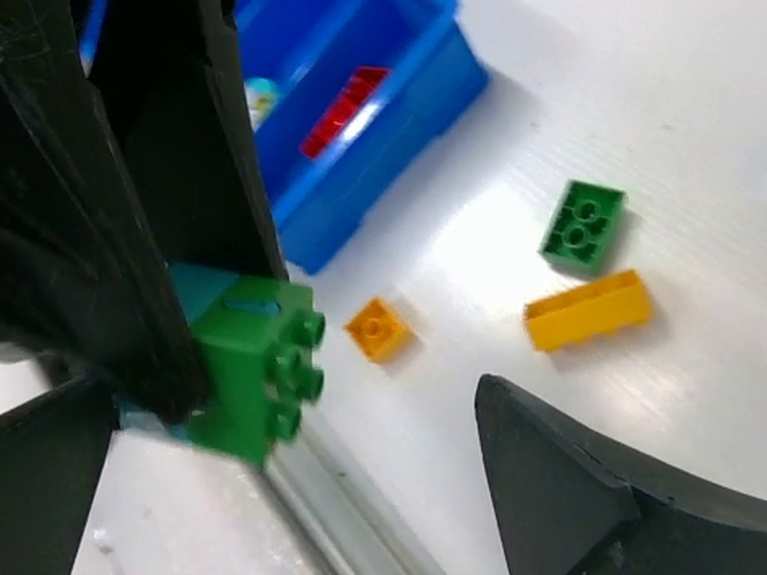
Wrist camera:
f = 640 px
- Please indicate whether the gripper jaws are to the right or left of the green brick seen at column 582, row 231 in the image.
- left
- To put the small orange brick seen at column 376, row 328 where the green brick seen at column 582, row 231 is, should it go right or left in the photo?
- right
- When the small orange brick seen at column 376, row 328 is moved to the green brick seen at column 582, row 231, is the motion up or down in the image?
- up
